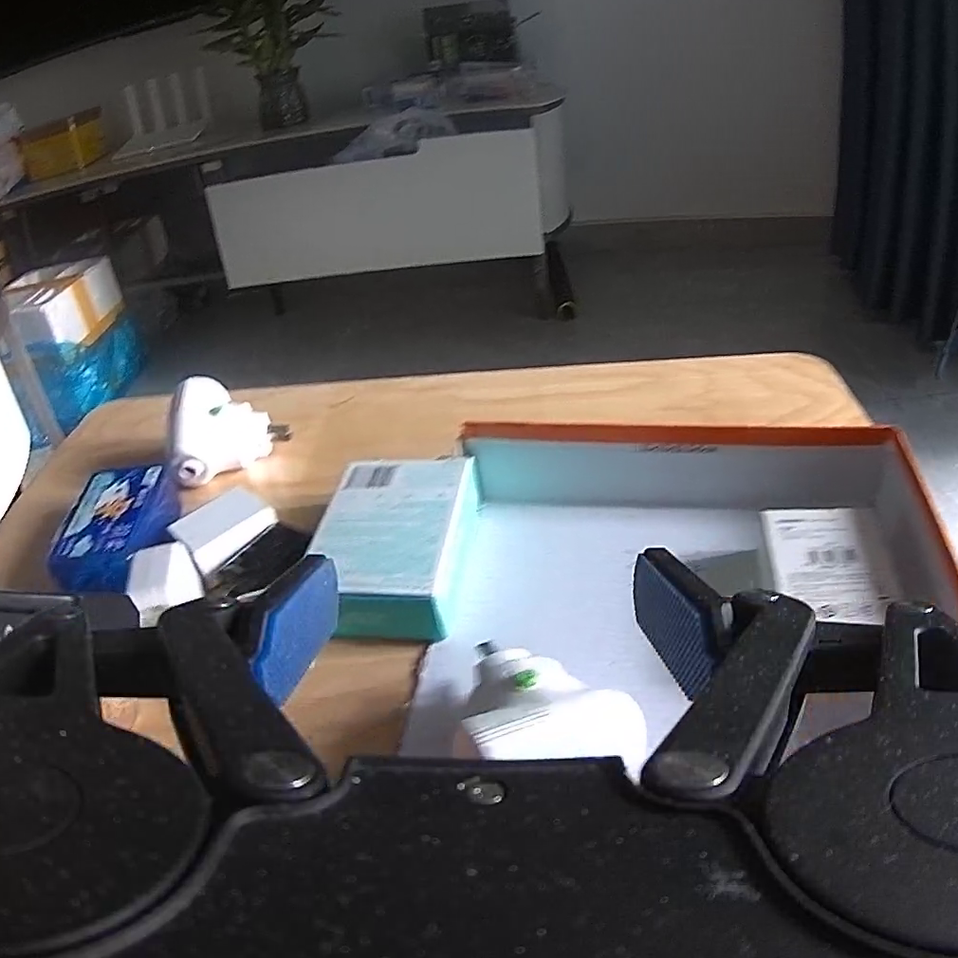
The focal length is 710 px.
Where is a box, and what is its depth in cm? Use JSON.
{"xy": [393, 528], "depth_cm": 30.5}
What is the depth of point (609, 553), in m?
0.319
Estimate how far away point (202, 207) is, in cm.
146.8
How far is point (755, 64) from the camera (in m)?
1.336
